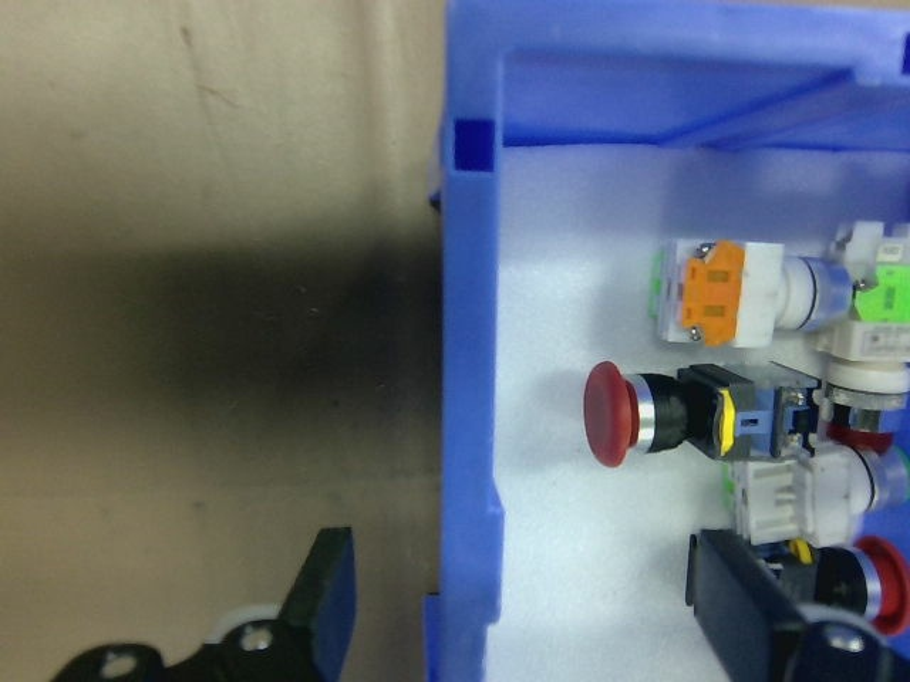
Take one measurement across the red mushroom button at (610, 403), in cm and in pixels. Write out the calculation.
Actual span ≈ 4.1 cm
Opposite edges: (607, 361), (615, 466)
Span in pixels = √((615 - 607)² + (466 - 361)²) = 105 px
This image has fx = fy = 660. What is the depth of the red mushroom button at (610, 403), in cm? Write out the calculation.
Distance = focal length · actual span / span in pixels = 660 · 4.1 / 105 = 25.8 cm
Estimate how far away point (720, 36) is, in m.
0.148
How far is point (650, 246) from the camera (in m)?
0.276
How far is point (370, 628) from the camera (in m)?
0.298
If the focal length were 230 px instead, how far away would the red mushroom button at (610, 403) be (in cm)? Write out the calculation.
Distance = focal length · actual span / span in pixels = 230 · 4.1 / 105 = 9.0 cm
